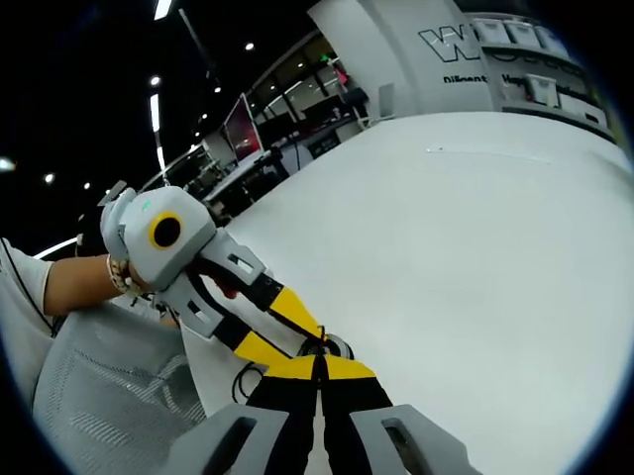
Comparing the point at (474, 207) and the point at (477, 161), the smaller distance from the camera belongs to the point at (474, 207).
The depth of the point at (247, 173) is 0.616 m.
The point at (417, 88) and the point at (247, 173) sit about 1.828 m from each other.
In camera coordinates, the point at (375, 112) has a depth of 1.905 m.
